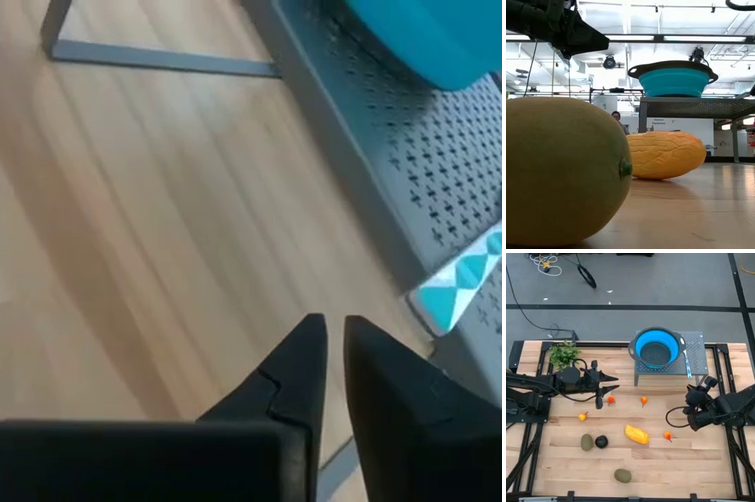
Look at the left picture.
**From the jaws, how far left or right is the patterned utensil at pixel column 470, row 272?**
4.6 cm right

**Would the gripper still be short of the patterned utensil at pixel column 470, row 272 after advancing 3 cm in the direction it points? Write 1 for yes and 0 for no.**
1

